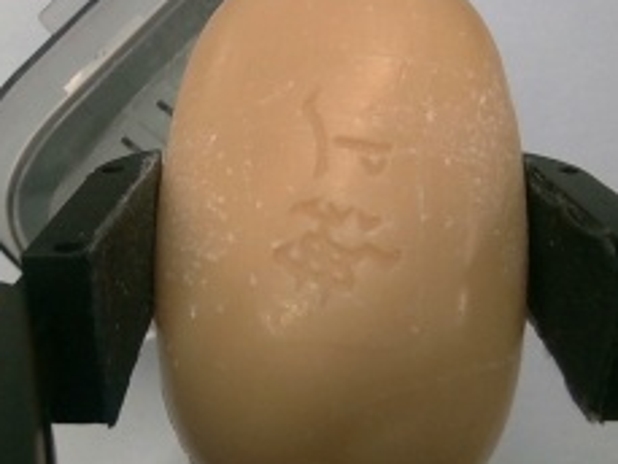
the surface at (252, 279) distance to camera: 3.3 inches
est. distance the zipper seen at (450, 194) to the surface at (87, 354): Not in this picture
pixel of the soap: (344, 241)
